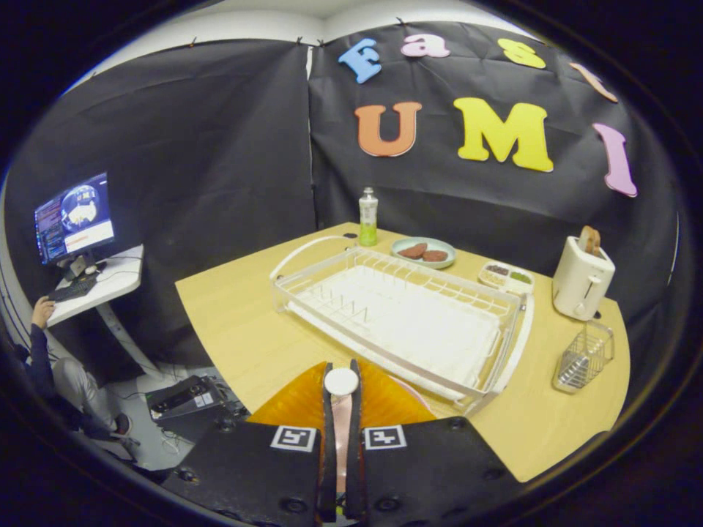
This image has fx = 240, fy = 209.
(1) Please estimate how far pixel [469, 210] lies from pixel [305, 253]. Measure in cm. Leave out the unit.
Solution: 60.8
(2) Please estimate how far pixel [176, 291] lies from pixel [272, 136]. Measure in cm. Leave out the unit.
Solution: 91.0
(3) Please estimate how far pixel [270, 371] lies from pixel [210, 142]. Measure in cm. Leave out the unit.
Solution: 97.2
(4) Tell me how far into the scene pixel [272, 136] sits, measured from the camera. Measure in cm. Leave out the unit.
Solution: 89.1
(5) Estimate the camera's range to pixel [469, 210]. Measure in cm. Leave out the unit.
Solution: 77.5
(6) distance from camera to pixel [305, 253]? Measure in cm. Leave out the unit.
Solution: 70.3
